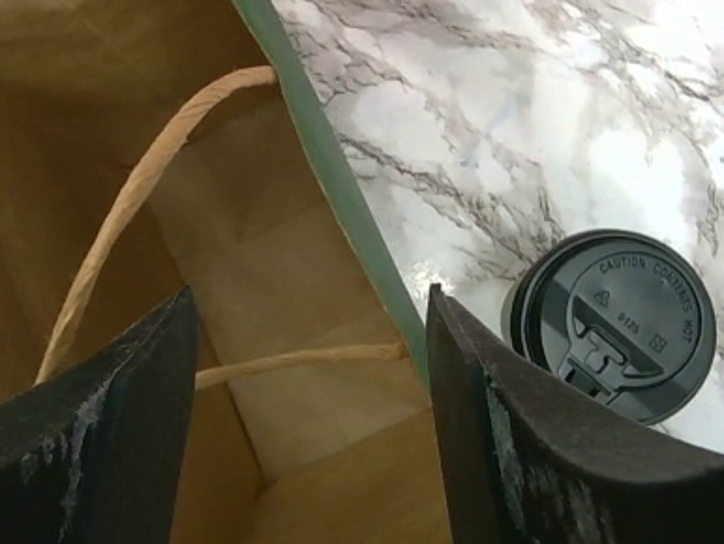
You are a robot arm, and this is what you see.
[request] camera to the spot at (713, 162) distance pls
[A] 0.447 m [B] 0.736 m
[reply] A
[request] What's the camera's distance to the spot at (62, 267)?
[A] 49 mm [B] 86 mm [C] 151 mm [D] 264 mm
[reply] D
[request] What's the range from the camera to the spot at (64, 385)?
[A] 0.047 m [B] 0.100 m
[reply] B
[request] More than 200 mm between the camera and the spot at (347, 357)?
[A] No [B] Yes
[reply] B
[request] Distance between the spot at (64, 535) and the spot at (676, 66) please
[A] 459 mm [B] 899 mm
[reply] A
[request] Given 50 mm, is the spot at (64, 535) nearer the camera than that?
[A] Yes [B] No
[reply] B
